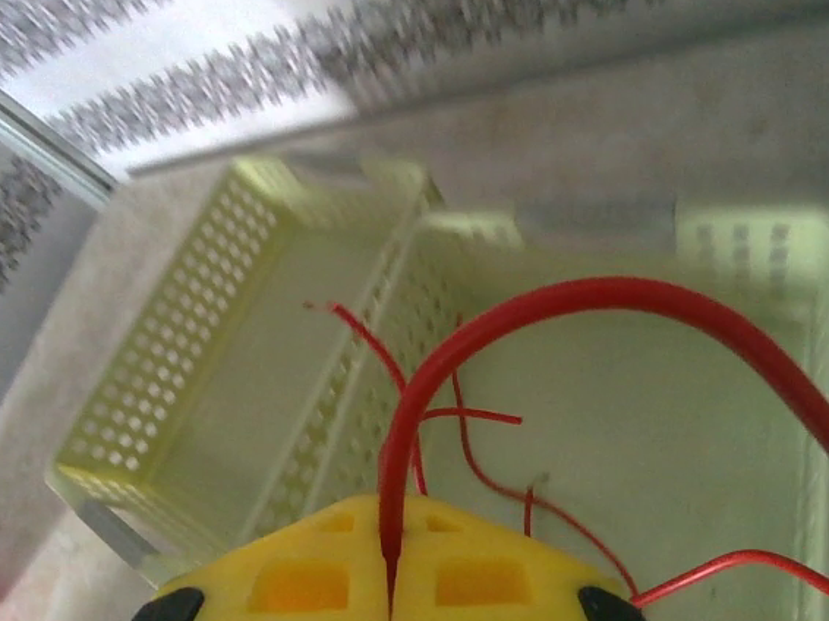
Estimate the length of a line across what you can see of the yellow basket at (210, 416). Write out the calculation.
Actual size ≈ 29.3 cm
Edges: (133, 565), (364, 160)
Size in the image = √((364 - 133)² + (565 - 160)²) = 466 px
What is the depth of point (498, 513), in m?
0.321
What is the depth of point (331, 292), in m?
0.471
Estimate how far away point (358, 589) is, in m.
0.064
